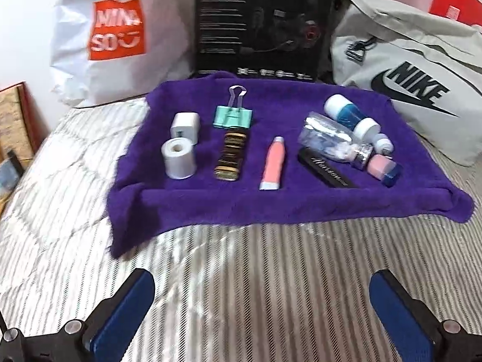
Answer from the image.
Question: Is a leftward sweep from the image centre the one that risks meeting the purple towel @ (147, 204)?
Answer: Yes

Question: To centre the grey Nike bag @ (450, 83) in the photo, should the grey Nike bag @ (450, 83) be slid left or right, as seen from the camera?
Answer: Left

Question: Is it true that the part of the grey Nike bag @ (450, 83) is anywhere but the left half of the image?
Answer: Yes

